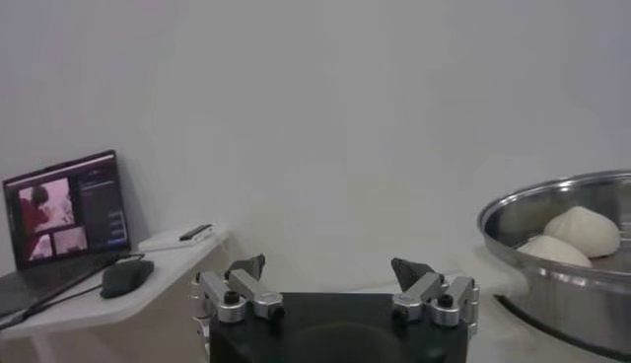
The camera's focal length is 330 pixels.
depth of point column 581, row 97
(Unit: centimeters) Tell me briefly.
It's 58.9 cm away.

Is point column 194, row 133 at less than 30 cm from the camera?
No.

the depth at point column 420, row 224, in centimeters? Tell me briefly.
Close to 70.1 cm.

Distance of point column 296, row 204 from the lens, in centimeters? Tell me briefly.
That's 74.5 cm.

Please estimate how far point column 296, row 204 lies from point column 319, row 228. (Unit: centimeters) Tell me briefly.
About 7.6 cm, straight-line.

